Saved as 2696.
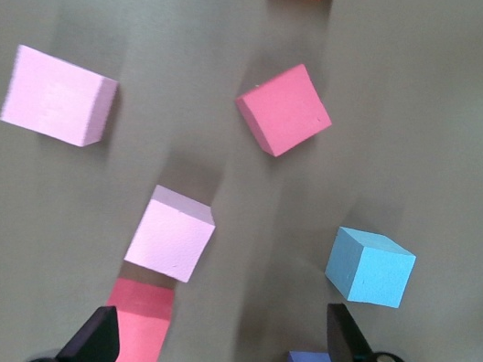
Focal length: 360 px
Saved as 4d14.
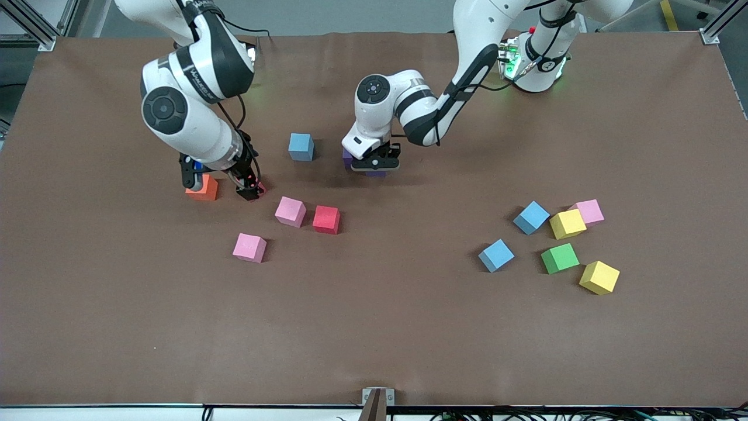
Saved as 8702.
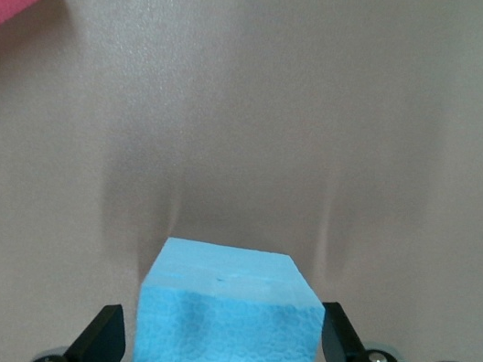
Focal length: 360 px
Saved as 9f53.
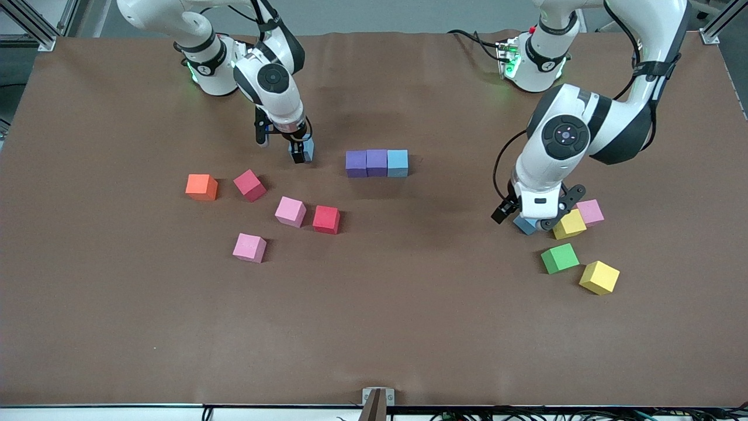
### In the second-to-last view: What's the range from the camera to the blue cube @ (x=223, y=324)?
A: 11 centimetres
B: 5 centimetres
A

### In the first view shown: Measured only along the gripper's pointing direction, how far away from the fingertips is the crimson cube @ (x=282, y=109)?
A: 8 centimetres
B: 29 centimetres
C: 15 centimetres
C

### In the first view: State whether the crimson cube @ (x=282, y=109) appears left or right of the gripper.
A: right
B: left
A

